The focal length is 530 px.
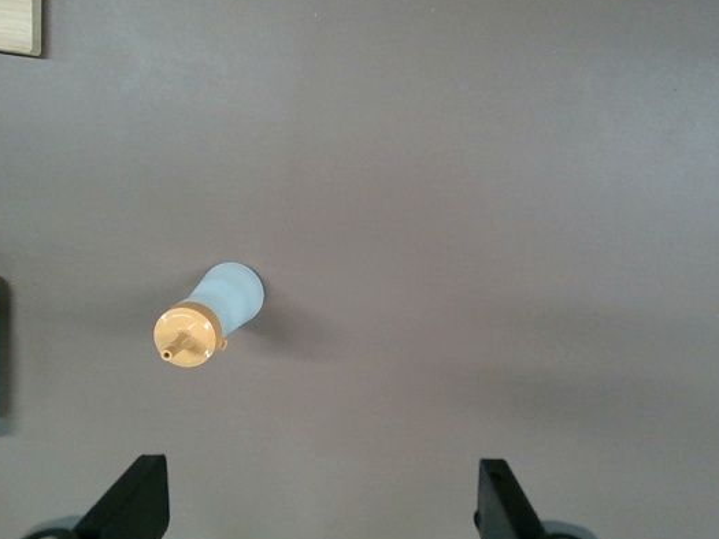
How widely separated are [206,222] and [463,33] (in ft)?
1.098

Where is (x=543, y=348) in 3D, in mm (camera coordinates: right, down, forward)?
(210, 90, 602)

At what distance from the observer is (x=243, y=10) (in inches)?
21.17

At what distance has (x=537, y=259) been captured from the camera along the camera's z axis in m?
0.582

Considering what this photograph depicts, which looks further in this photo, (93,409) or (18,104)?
(93,409)

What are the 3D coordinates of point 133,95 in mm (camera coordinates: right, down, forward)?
(-237, -183, 557)

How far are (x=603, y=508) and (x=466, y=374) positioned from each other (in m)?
0.250

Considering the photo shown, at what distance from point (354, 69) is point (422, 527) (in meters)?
0.546

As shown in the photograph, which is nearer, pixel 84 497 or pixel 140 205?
pixel 140 205

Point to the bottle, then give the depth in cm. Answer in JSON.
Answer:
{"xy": [210, 313], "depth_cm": 44.8}

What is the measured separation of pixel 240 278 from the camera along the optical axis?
0.560 m

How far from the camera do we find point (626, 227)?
57.2cm

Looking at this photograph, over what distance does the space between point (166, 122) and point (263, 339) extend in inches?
10.21

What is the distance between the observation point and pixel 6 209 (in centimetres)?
58.6

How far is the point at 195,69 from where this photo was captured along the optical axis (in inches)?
21.68

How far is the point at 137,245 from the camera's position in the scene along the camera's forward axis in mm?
590

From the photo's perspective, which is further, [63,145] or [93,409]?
[93,409]

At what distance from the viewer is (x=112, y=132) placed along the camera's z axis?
1.857 feet
